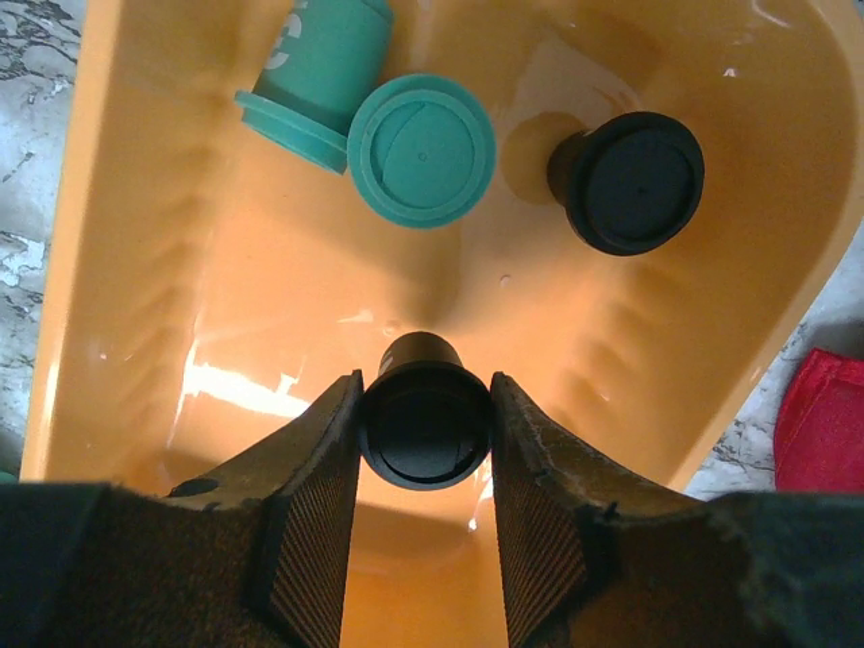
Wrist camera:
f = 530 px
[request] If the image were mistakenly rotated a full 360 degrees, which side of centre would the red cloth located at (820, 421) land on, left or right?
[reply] Right
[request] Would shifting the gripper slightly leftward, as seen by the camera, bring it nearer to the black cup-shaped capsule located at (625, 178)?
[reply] No
